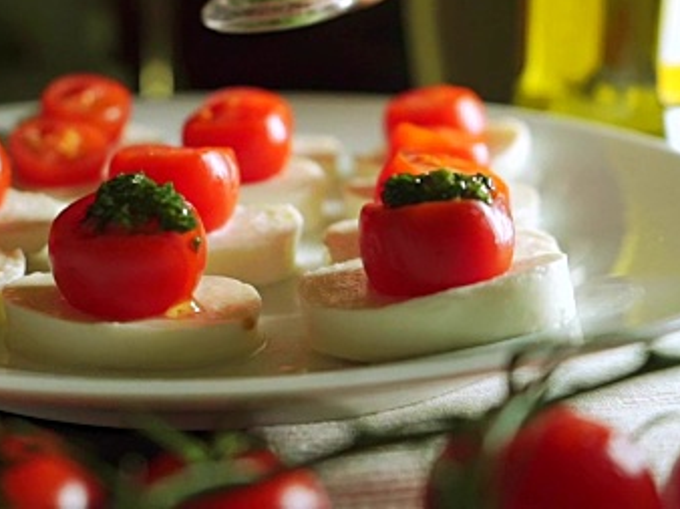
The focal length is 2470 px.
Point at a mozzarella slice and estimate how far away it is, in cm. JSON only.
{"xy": [437, 312], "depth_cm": 44.7}
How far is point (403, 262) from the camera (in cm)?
45.0
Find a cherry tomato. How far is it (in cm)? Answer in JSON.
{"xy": [125, 262], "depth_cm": 44.6}
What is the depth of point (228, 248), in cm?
51.4
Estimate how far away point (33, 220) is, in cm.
54.2
